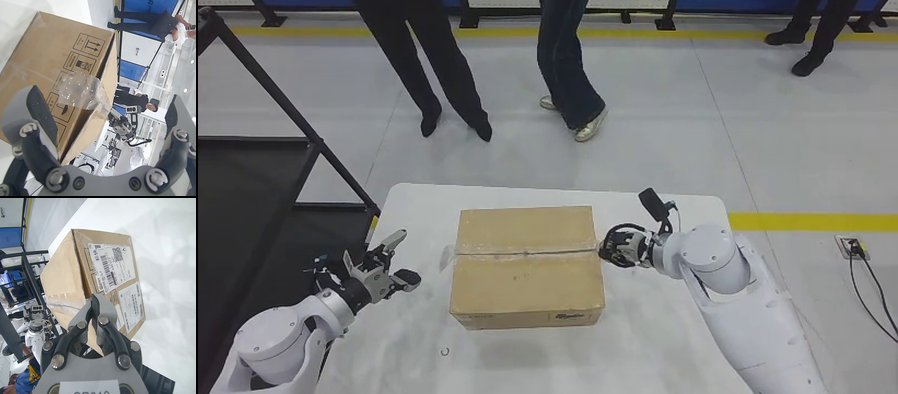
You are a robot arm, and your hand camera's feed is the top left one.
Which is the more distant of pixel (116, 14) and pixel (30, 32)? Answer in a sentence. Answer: Of the pair pixel (116, 14) and pixel (30, 32), the one farther out is pixel (116, 14).
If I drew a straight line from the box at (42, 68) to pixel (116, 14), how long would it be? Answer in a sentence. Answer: A straight line from the box at (42, 68) to pixel (116, 14) would be 270.5 centimetres long.
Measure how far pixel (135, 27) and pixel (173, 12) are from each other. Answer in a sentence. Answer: Measured point to point, pixel (135, 27) and pixel (173, 12) are 68.4 centimetres apart.
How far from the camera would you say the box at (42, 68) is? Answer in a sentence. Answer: Seen from the camera, the box at (42, 68) lies at a depth of 22.7 centimetres.
